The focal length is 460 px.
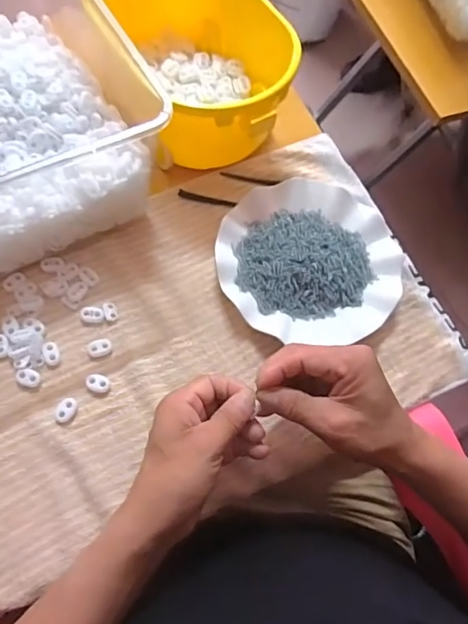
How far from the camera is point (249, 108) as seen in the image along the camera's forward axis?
44.5 cm

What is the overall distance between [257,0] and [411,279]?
12.89 inches

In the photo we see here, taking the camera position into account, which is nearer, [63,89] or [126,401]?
[126,401]

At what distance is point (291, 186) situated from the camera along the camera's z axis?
0.504 metres

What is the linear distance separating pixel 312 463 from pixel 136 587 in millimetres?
185

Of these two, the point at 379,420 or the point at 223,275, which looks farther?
the point at 223,275

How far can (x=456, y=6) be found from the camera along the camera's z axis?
649mm

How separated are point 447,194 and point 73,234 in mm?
1070

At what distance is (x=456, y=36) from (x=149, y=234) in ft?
1.646

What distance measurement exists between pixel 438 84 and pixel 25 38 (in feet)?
1.636

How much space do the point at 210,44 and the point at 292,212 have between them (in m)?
0.236

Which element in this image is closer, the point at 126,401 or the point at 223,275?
the point at 126,401

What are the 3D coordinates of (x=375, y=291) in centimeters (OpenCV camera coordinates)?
(14.0, -1.8, 47.5)

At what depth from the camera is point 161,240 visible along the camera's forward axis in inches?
19.00

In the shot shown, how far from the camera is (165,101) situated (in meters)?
0.369

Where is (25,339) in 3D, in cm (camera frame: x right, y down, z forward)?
(-19.2, 2.7, 41.4)

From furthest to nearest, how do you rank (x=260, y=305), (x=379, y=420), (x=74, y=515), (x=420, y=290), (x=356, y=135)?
(x=356, y=135)
(x=420, y=290)
(x=260, y=305)
(x=74, y=515)
(x=379, y=420)

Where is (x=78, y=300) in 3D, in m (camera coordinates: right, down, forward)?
(-0.151, -0.010, 0.440)

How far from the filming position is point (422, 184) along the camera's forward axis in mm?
1232

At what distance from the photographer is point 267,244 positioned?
47.2 centimetres

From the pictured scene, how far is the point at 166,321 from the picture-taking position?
442 millimetres

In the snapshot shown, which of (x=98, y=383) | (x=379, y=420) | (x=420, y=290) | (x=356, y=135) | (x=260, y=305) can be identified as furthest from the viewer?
(x=356, y=135)

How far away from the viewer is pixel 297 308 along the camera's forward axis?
1.503ft
